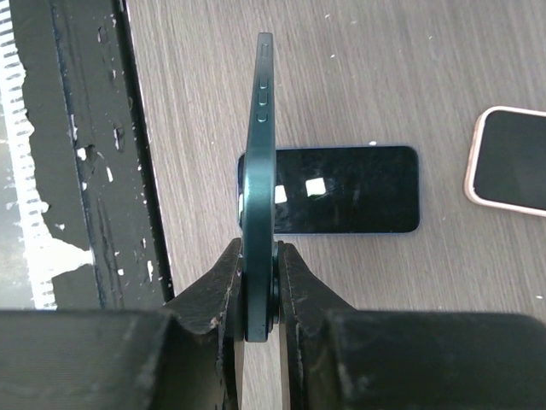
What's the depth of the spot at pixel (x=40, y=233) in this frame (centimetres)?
around 34.0 cm
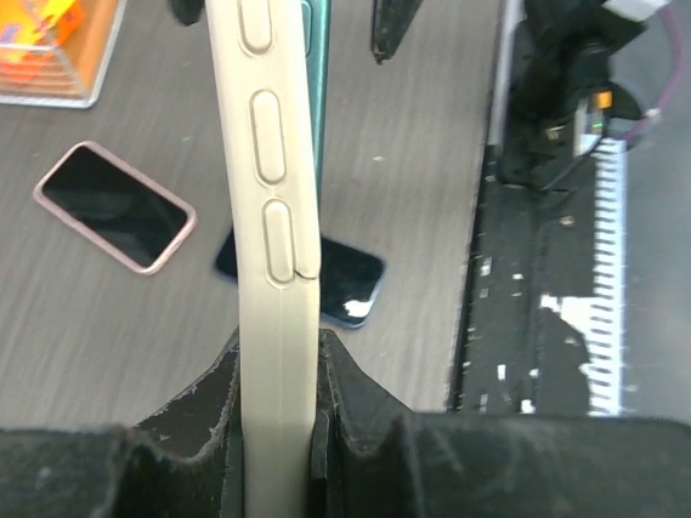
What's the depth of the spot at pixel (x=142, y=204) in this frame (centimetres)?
around 48.2 cm
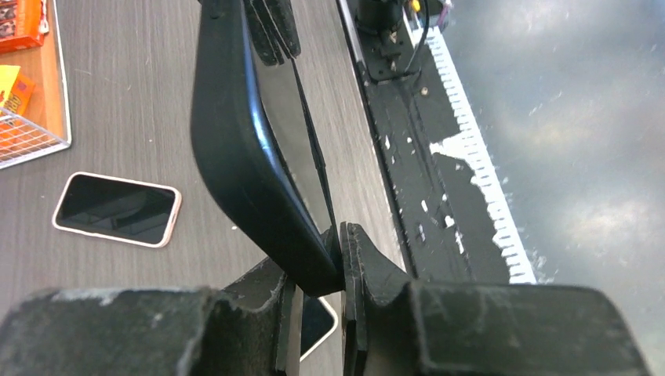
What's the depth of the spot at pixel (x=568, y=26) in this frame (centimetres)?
around 48.0 cm
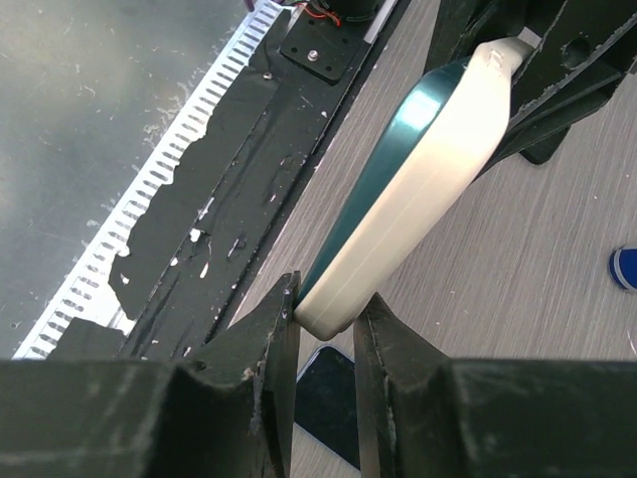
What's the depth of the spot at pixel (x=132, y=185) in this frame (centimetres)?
around 39.9 cm
